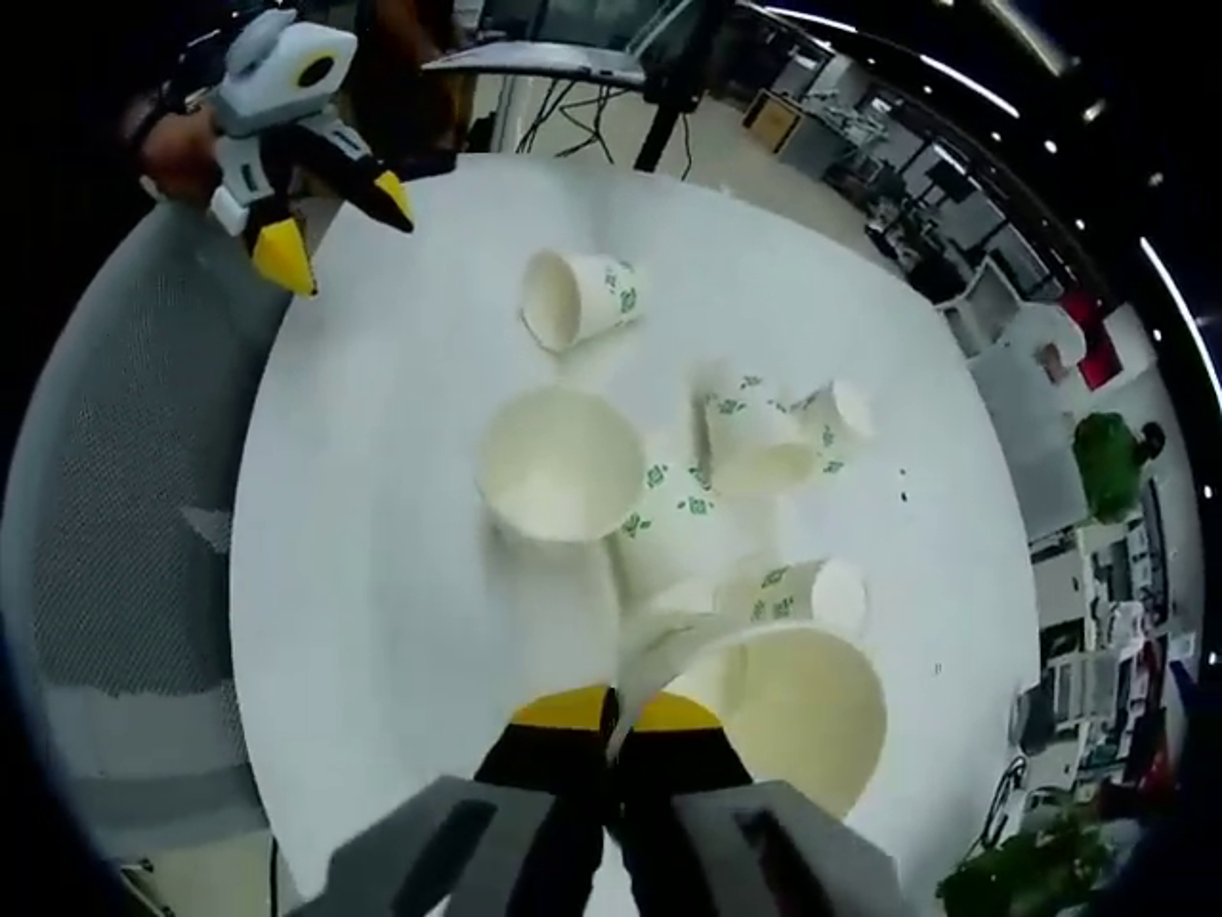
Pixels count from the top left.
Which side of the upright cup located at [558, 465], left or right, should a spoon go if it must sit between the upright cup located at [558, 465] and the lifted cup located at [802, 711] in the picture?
right

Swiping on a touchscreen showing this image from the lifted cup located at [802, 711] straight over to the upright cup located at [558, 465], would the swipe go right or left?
left

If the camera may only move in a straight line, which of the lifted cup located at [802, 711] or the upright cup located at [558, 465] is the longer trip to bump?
the upright cup

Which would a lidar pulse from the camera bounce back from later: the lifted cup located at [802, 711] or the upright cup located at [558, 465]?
the upright cup

